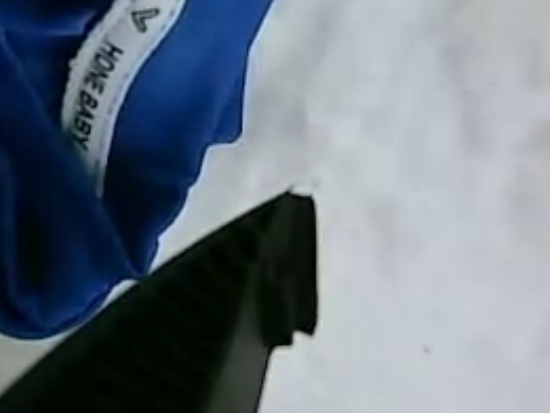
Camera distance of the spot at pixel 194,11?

Estimated at 0.154m.

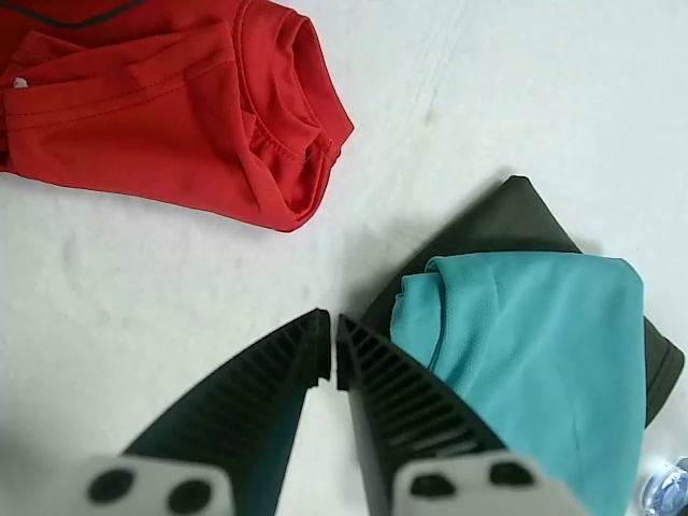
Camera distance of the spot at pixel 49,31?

Estimated at 0.228m.

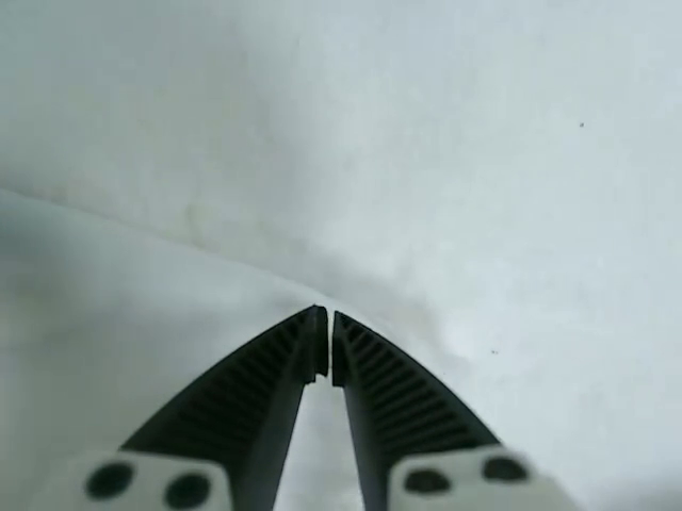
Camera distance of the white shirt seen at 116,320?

Estimated at 0.165m.

